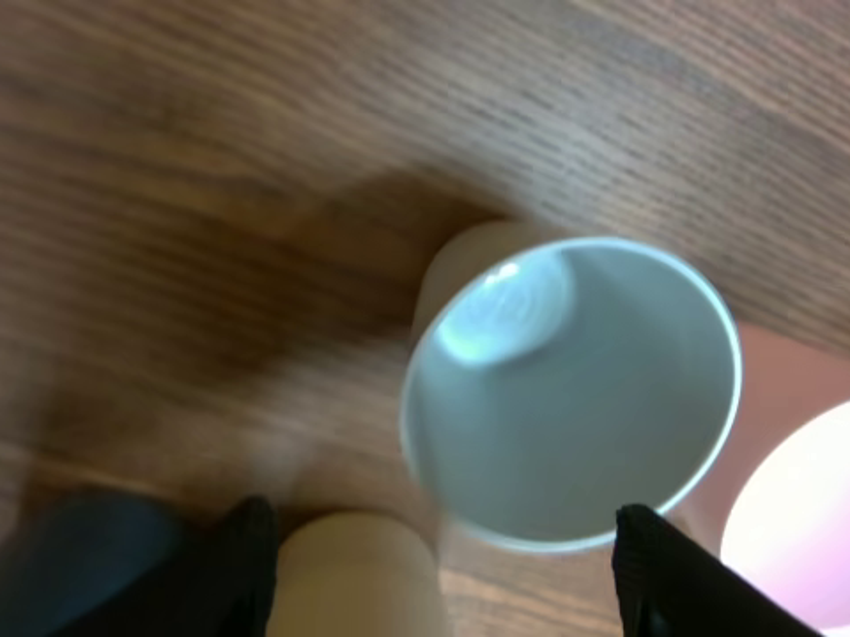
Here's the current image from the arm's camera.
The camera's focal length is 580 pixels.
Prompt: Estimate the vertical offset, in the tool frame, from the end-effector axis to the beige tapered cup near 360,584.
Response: Go 92 mm down.

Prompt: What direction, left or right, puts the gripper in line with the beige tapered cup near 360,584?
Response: Hmm, left.

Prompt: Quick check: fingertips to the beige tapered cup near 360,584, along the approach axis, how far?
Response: I'd say 63 mm.

